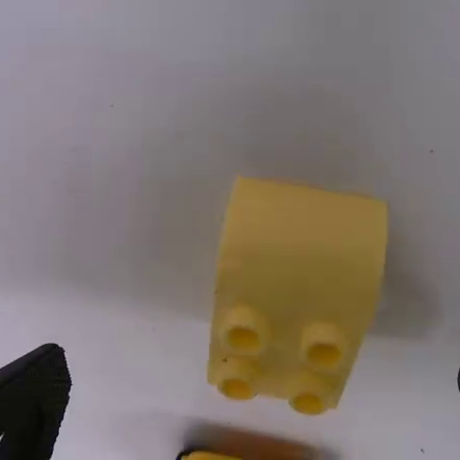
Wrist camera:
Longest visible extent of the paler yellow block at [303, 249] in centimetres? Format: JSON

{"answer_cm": 4.8}

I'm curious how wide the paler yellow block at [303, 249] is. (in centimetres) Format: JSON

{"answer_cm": 3.1}

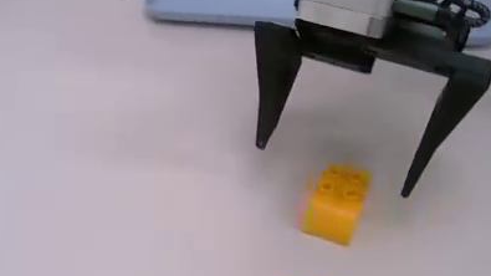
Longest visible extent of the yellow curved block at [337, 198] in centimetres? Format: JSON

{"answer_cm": 5.1}

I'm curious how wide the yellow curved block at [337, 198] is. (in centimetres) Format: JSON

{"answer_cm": 3.2}

